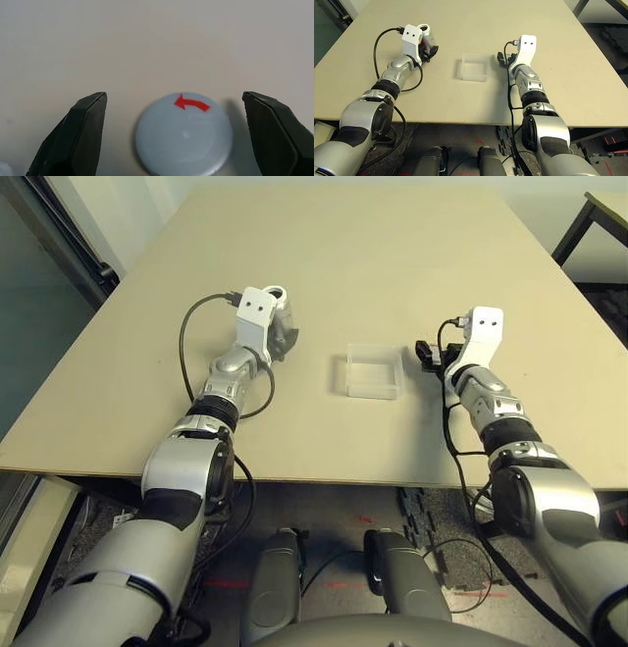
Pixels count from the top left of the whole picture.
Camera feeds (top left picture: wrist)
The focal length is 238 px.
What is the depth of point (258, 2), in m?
0.17
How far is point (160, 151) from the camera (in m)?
0.12
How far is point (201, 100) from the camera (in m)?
0.14
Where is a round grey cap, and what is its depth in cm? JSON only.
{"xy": [183, 137], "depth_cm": 12.5}
